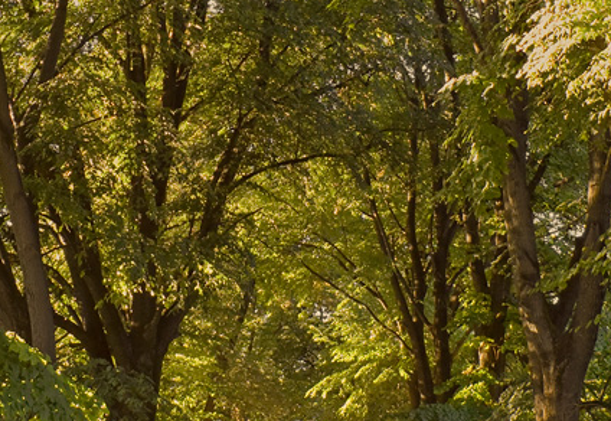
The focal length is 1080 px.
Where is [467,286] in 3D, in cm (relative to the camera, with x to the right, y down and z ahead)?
(383, 180, 2555)

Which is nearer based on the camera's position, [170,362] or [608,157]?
[608,157]

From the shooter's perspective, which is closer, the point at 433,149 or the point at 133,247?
the point at 133,247

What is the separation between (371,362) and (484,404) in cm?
749

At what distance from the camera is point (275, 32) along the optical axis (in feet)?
56.3

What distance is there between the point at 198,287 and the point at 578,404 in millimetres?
6471

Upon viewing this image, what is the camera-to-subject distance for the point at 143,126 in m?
16.1

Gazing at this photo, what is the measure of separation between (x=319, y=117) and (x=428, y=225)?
392 inches

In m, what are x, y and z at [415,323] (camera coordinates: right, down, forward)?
(2.72, 2.79, 26.51)

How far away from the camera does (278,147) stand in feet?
61.5

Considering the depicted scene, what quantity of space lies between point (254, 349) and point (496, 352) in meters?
13.0

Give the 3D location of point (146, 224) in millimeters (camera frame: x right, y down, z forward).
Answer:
(-2775, 247, 18834)

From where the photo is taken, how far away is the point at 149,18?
57.5ft

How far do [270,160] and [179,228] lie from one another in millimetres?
2085

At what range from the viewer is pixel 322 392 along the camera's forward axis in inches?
1223

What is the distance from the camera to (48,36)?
52.3 ft

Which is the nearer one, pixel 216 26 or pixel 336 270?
pixel 216 26

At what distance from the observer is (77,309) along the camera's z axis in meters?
21.6

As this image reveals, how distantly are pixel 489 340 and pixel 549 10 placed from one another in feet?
43.7

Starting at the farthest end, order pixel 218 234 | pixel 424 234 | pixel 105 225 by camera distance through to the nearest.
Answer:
pixel 424 234
pixel 218 234
pixel 105 225

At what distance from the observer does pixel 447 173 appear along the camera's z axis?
732 inches

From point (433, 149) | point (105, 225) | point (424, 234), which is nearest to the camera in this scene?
point (105, 225)

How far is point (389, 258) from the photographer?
1010 inches
